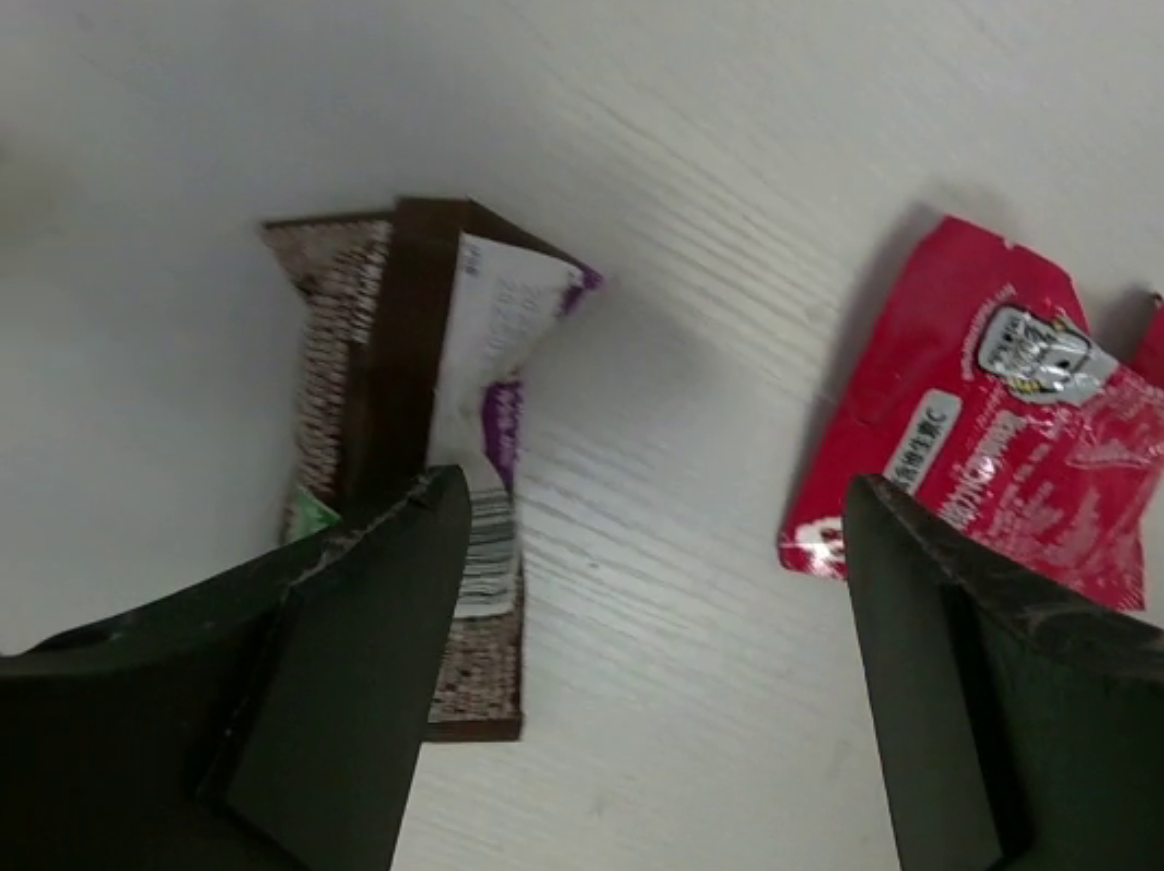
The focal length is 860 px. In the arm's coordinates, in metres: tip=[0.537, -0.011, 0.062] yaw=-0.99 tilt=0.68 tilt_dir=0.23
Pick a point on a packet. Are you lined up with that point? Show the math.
Packet: pixel (983, 402)
Going straight down, the gripper lands at: (612, 429)
Offset right in the image ≈ 0.074 m
Offset up in the image ≈ 0.007 m
Image right, in the arm's axes = (cos(yaw), sin(yaw)) = (cos(-0.99), sin(-0.99)) = (0.549, -0.836)
Image up, in the arm's axes = (-sin(yaw), cos(yaw)) = (0.836, 0.549)
Move = offset right * image right + offset up * image up = 0.074 * (0.549, -0.836) + 0.007 * (0.836, 0.549) = (0.046, -0.058) m
New position = tip + move = (0.537, -0.011) + (0.046, -0.058) = (0.583, -0.069) m
Distance to move = sqrt(0.046^2 + (-0.058)^2) = 0.074 m
Lined up (within 0.02 m)? 0.074 >= 0.02, so no
